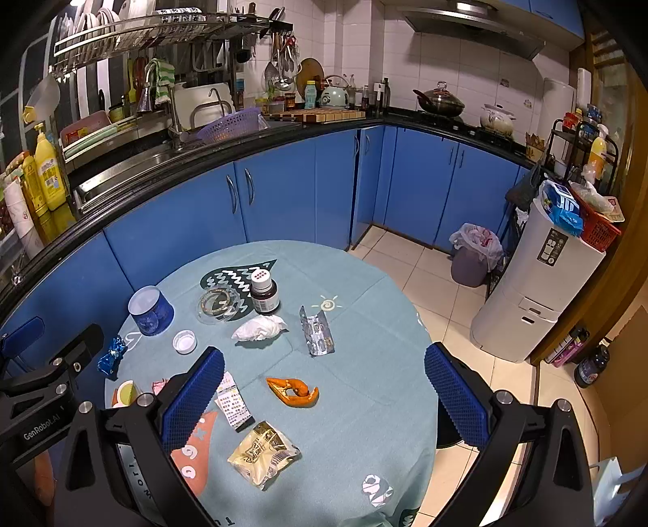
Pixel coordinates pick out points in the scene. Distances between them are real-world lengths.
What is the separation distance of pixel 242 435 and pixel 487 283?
5.165 ft

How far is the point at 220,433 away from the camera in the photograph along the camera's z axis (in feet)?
0.81

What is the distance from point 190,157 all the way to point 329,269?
0.44 m

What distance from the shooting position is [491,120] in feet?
3.35

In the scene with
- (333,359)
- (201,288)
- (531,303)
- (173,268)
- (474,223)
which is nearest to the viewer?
(333,359)

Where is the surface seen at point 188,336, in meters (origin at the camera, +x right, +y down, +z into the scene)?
(-0.221, 0.101, 0.354)

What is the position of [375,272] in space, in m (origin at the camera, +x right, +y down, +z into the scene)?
(0.101, -0.004, 0.481)

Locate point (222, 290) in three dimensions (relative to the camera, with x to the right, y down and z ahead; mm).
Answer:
(-190, 31, 438)

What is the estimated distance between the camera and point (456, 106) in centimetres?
112.4

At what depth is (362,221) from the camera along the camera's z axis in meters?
1.55

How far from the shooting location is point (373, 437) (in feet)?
0.82

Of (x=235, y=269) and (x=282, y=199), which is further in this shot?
(x=282, y=199)

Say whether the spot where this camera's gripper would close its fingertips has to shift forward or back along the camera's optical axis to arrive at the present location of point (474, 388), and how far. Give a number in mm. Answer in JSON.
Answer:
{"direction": "back", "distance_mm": 61}

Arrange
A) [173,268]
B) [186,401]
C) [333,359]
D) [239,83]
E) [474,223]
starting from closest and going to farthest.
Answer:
[186,401] < [333,359] < [173,268] < [239,83] < [474,223]

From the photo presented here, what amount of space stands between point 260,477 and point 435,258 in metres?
1.59

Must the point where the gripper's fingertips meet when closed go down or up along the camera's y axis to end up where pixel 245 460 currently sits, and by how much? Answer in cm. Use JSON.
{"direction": "down", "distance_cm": 16.9}

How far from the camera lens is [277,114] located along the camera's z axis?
0.90 metres

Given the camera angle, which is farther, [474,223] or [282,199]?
[474,223]

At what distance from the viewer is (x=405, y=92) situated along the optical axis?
1.47 metres

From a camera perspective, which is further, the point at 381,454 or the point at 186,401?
the point at 381,454

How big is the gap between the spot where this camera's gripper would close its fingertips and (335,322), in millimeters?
265

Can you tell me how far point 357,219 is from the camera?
1.46 metres

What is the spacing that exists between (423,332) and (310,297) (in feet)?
0.66

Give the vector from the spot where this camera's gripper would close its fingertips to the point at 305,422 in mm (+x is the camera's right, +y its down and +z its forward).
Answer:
(-24, 147, 139)

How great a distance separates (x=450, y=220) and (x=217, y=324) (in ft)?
4.82

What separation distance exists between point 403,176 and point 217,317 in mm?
1406

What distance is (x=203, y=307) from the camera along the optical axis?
1.337ft
